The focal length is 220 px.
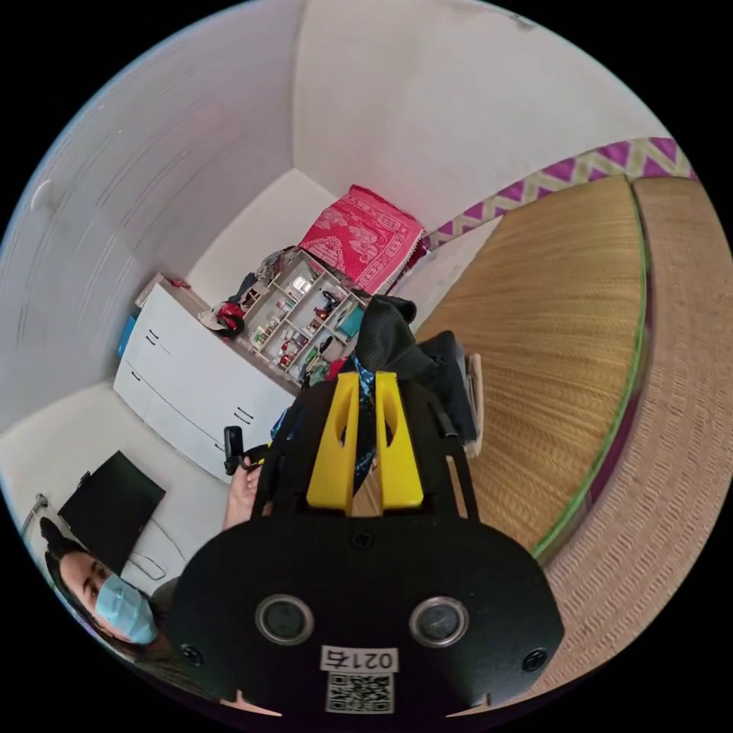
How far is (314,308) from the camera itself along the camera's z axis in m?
2.47

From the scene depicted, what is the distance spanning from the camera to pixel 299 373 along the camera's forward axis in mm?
2578

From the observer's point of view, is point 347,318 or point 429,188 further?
point 347,318

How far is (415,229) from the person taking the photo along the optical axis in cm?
196.6

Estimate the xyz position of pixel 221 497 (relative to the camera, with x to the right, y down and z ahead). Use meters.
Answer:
(-1.847, 1.515, 2.066)

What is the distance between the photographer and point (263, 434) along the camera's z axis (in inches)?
84.01

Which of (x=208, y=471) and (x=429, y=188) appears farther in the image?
(x=208, y=471)

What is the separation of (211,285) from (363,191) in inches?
89.04

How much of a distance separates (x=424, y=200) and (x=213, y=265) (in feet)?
8.85

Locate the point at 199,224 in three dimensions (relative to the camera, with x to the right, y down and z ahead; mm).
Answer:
(-2002, -1767, 1693)

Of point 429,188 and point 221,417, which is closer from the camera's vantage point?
point 429,188

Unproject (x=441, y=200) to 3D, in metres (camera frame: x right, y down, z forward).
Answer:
(0.623, -1.524, 1.475)

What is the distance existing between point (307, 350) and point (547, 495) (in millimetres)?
2621

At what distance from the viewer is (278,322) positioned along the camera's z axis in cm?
239.7

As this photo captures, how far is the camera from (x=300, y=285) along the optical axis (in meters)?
2.38

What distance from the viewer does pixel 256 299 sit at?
2.20 meters

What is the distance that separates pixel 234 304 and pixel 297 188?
182.5cm

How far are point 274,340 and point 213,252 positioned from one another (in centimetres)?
158.6

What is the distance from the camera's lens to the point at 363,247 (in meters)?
2.02

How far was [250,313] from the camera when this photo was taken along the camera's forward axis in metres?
2.25

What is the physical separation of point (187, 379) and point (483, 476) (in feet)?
8.49
